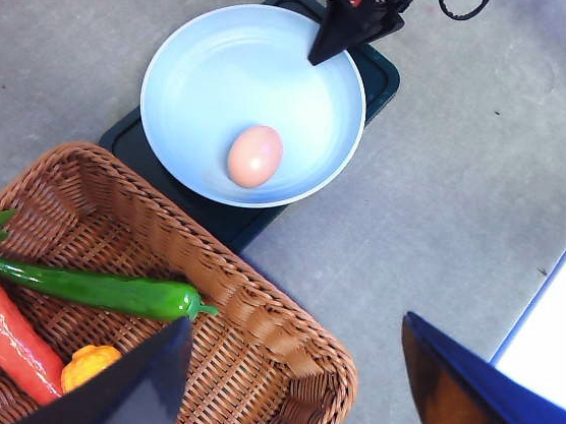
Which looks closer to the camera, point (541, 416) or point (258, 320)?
point (541, 416)

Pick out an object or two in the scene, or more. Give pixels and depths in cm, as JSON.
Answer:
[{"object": "red-orange vegetable", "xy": [5, 332], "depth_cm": 33.5}, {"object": "green pepper", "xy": [99, 291], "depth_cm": 36.1}, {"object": "light-blue plate", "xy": [220, 63], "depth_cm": 46.2}, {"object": "pinkish-brown egg", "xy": [255, 157], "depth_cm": 39.6}, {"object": "wicker basket", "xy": [270, 327], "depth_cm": 35.6}, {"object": "black tray", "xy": [379, 74], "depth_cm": 47.0}]

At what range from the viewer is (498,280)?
41.4 centimetres

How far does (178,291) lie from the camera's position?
35.4 cm

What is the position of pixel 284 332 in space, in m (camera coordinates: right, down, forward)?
(0.001, 0.092, 0.351)

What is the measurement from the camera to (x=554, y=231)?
431 mm

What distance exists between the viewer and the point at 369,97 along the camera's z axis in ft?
1.519

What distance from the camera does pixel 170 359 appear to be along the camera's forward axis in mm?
105

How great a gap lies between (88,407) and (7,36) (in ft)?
1.638

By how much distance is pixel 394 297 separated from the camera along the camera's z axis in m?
0.406

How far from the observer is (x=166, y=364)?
0.338ft

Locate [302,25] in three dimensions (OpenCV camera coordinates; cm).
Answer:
(2.0, -18.4, 45.8)

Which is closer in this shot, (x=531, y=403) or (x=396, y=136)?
(x=531, y=403)

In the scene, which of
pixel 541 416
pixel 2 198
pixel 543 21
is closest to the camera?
pixel 541 416

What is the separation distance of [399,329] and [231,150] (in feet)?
0.707

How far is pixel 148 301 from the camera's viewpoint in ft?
1.163

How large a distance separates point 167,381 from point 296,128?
0.364 m

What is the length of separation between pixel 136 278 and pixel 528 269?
344 millimetres
